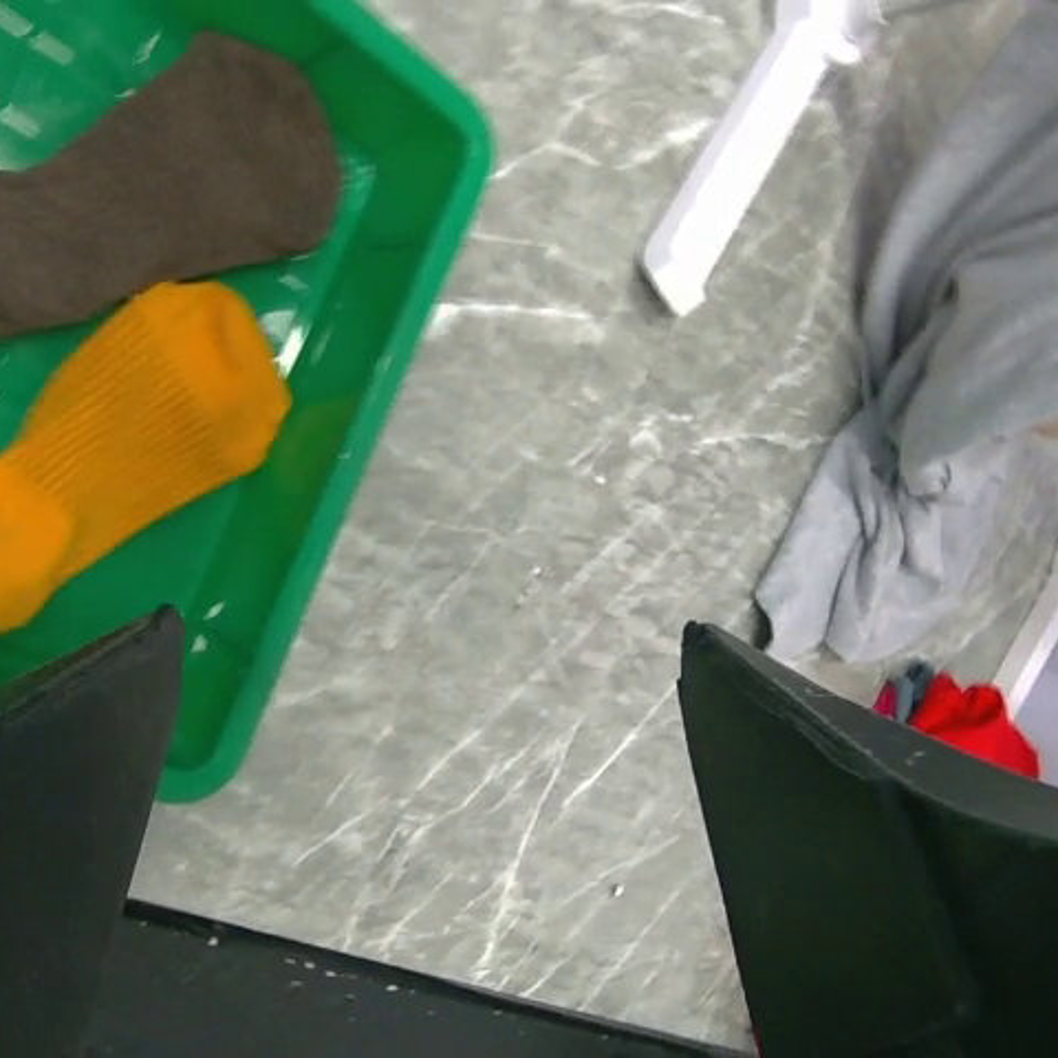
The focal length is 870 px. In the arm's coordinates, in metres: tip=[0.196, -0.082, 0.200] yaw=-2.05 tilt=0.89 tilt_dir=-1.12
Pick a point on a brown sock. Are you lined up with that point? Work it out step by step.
Brown sock: pixel (210, 170)
Where the gripper would land, going straight down: (139, 496)
Offset right in the image ≈ 0.029 m
Offset up in the image ≈ 0.105 m
Image right, in the arm's axes = (cos(yaw), sin(yaw)) = (cos(-2.05), sin(-2.05)) = (-0.461, -0.887)
Image up, in the arm's axes = (-sin(yaw), cos(yaw)) = (0.887, -0.461)
Move = offset right × image right + offset up × image up = 0.029 × (-0.461, -0.887) + 0.105 × (0.887, -0.461) = (0.080, -0.074) m
New position = tip + move = (0.196, -0.082) + (0.080, -0.074) = (0.276, -0.156) m
Length of the move = √(0.080² + (-0.074)²) = 0.109 m
Lined up (within 0.02 m)? 0.109 ≥ 0.02, so no
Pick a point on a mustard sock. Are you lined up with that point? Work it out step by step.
Mustard sock: pixel (166, 408)
Where the gripper would land, going straight down: (139, 496)
Offset right in the image ≈ 0.009 m
Offset up in the image ≈ 0.030 m
Image right, in the arm's axes = (cos(yaw), sin(yaw)) = (cos(-2.05), sin(-2.05)) = (-0.461, -0.887)
Image up, in the arm's axes = (-sin(yaw), cos(yaw)) = (0.887, -0.461)
Move = offset right × image right + offset up × image up = 0.009 × (-0.461, -0.887) + 0.030 × (0.887, -0.461) = (0.022, -0.022) m
New position = tip + move = (0.196, -0.082) + (0.022, -0.022) = (0.218, -0.104) m
Length of the move = √(0.022² + (-0.022)²) = 0.031 m
Lined up (within 0.02 m)? 0.031 ≥ 0.02, so no
